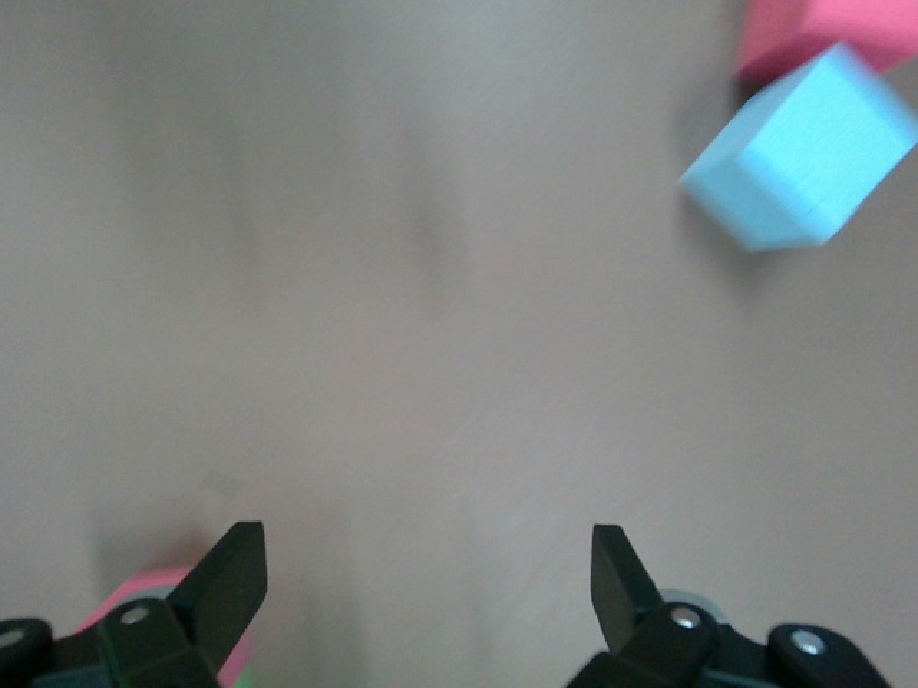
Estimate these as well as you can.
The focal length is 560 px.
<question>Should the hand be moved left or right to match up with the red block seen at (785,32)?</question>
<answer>Right.</answer>
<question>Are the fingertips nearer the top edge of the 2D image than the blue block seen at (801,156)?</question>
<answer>No.</answer>
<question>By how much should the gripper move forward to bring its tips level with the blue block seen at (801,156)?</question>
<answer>9.6 cm.</answer>
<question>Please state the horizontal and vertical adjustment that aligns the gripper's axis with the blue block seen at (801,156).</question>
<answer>16.2 cm to the right, 14.1 cm up.</answer>
